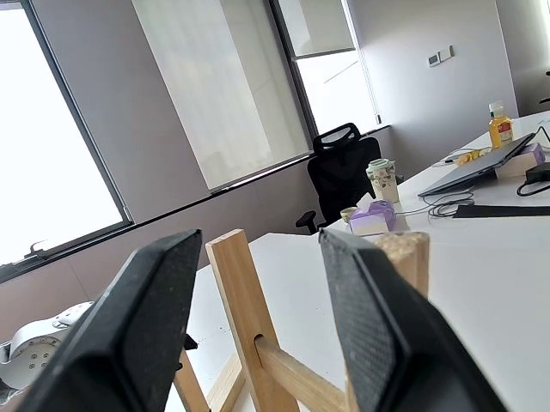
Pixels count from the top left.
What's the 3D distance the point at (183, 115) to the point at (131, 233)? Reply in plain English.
In the real scene, the point at (183, 115) and the point at (131, 233) are separated by 0.801 meters, point to point.

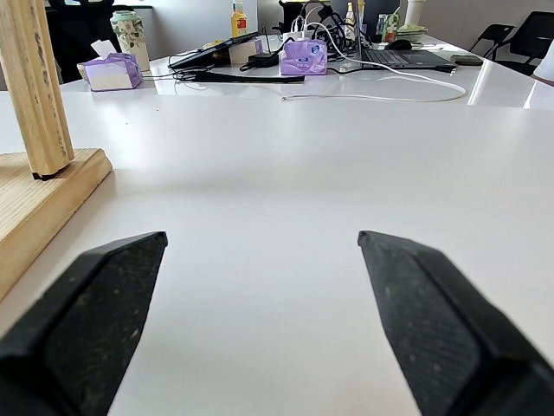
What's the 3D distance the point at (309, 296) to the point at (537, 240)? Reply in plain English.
In the real scene, the point at (309, 296) and the point at (537, 240) are separated by 0.170 meters, point to point.

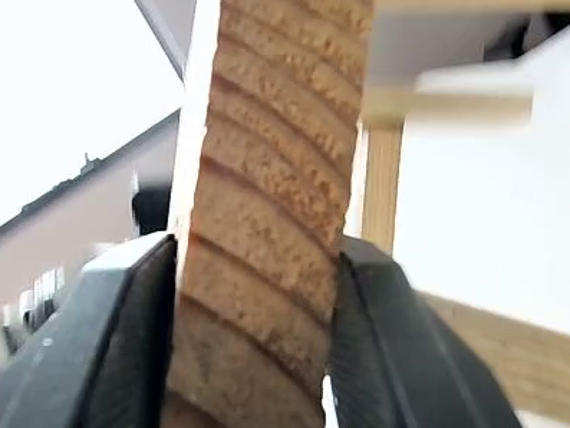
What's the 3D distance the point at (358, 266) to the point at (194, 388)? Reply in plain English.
In the real scene, the point at (358, 266) and the point at (194, 388) are separated by 0.035 meters, point to point.

